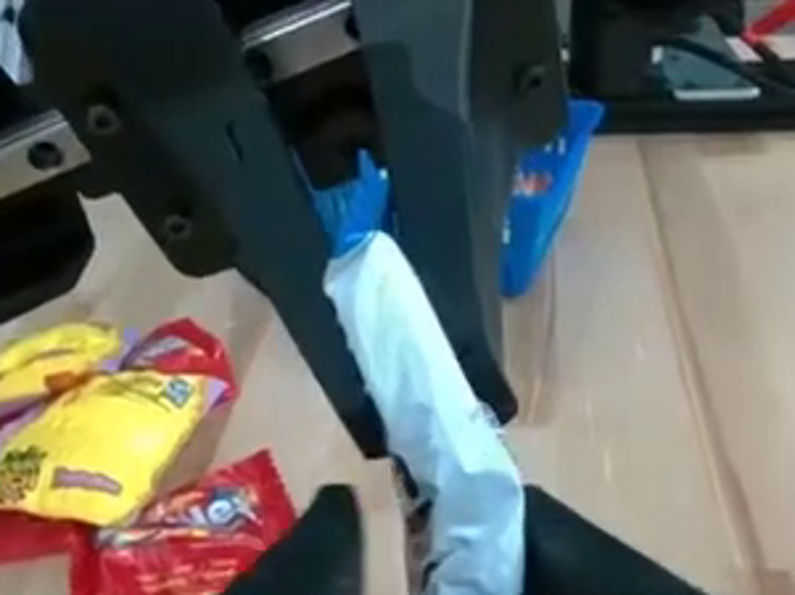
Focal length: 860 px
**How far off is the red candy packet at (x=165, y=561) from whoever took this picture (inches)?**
10.4 inches from the camera.

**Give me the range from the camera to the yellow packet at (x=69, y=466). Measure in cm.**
Roughly 28.9 centimetres from the viewpoint.

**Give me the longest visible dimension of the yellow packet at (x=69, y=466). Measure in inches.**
3.5 inches or so.

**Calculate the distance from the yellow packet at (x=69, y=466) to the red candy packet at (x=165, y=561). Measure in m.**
Around 0.052 metres.

